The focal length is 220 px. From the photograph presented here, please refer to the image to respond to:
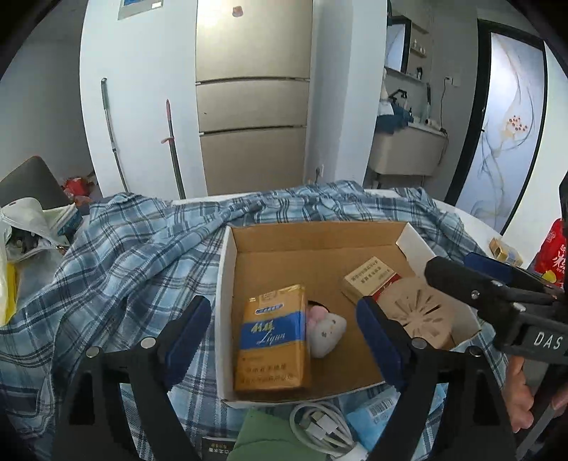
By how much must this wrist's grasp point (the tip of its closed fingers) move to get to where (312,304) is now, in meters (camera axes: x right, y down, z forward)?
(0.029, 0.030, 0.079)

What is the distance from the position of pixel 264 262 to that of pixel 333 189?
0.767 feet

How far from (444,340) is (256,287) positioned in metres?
0.200

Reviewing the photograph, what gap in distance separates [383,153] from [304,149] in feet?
2.040

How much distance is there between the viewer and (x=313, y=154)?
1543 millimetres

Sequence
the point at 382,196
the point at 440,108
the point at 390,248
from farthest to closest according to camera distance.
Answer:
the point at 440,108, the point at 382,196, the point at 390,248

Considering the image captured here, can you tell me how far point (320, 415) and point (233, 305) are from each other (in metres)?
0.131

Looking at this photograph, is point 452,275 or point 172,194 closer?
point 452,275

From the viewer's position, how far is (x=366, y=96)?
1000 mm

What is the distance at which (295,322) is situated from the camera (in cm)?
16.1

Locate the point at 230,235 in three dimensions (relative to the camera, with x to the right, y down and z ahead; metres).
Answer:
(-0.058, -0.004, 0.230)

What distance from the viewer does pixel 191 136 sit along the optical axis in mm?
1265

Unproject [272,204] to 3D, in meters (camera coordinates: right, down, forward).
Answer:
(-0.017, -0.052, 0.321)

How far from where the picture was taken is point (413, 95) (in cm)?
141.8

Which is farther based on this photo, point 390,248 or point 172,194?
point 172,194

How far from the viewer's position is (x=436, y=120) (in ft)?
4.685

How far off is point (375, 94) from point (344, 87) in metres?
0.197

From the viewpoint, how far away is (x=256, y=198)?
330 millimetres

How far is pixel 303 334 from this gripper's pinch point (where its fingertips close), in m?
0.046

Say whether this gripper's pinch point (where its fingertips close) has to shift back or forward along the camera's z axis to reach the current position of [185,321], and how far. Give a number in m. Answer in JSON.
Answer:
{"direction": "back", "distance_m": 0.046}

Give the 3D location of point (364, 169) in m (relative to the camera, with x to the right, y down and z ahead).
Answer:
(0.540, -0.469, 1.347)

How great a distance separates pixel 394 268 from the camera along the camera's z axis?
256 millimetres

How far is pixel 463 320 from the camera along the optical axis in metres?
0.161

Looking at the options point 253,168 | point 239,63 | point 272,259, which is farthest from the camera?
point 253,168

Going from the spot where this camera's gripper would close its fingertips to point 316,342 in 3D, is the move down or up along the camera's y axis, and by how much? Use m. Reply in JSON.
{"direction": "down", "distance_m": 0.047}

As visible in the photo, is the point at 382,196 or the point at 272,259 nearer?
the point at 272,259

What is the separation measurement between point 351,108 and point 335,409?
51.80 inches
